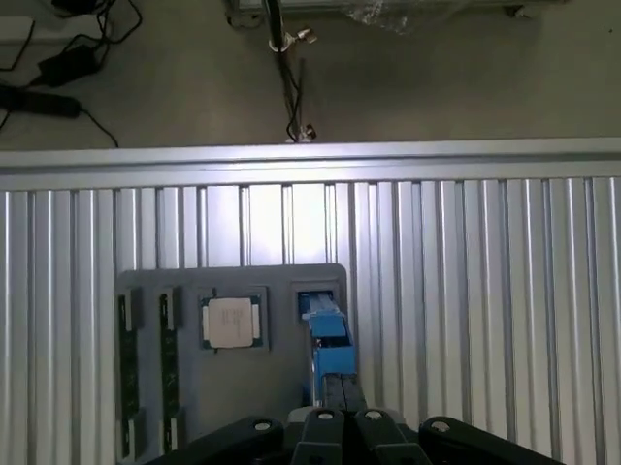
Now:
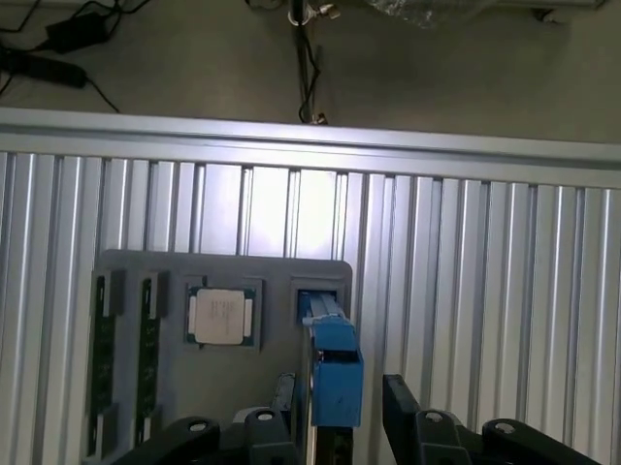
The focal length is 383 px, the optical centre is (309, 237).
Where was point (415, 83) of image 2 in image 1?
[398, 87]
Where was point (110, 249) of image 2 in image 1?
[126, 270]
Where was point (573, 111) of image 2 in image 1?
[552, 101]
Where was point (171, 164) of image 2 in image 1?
[175, 189]
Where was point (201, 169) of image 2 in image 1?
[202, 191]
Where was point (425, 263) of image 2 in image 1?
[411, 258]
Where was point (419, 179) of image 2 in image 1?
[399, 184]
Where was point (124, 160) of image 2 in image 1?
[132, 189]
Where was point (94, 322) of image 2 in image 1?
[119, 336]
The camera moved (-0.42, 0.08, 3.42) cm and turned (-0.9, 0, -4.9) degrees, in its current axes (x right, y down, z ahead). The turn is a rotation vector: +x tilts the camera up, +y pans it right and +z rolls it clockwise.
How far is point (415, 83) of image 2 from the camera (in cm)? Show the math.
Same point in image 1: (398, 87)
Lens distortion: small
Without the rotation = (398, 87) rotated by (0.9, 0, 4.9) degrees = (411, 88)
Disparity in y = 88 − 83 = 5 px, too small to triangulate
Estimated depth ≈ 117.8 cm
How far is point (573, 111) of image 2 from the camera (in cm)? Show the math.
Same point in image 1: (552, 101)
Lens distortion: small
Without the rotation = (552, 101) rotated by (0.9, 0, 4.9) degrees = (564, 116)
Disparity in x = 564 − 573 = -9 px, too small to triangulate
Estimated depth ≈ 118.6 cm
